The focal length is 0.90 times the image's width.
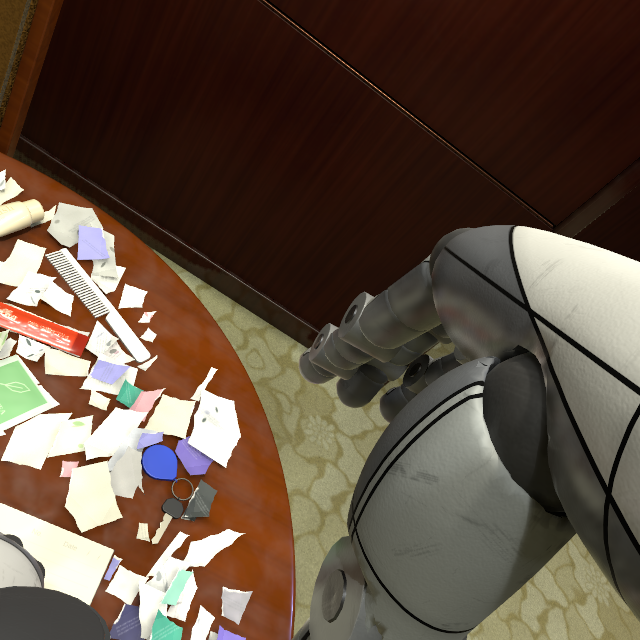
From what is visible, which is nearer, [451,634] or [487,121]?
[451,634]

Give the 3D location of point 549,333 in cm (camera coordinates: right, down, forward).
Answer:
(3.3, 0.2, 8.3)

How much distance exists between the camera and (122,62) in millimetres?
1424

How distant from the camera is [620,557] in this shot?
63 millimetres

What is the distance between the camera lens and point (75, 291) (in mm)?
646

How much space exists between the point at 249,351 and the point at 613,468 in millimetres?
1717

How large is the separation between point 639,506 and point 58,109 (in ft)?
5.79

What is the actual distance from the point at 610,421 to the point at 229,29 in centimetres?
143.5

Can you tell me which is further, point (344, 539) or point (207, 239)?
point (207, 239)

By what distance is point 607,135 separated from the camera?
1273 millimetres

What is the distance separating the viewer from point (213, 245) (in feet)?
5.67

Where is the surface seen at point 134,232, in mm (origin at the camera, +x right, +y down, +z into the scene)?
(-562, -265, 1754)

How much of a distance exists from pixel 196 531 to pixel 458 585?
53.1 cm

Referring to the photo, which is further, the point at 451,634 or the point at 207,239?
the point at 207,239

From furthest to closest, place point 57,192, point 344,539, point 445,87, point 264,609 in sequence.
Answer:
1. point 445,87
2. point 57,192
3. point 264,609
4. point 344,539

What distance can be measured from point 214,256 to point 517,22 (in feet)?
3.32

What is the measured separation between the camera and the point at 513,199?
4.638 feet

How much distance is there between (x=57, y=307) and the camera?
0.62 metres

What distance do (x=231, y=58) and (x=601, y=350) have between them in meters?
1.44

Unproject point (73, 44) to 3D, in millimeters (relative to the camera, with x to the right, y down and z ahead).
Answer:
(-606, -677, 1424)

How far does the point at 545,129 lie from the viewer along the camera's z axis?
1.30m

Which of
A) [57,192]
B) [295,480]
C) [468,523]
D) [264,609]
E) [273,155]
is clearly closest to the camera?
[468,523]

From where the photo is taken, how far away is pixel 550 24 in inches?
45.79
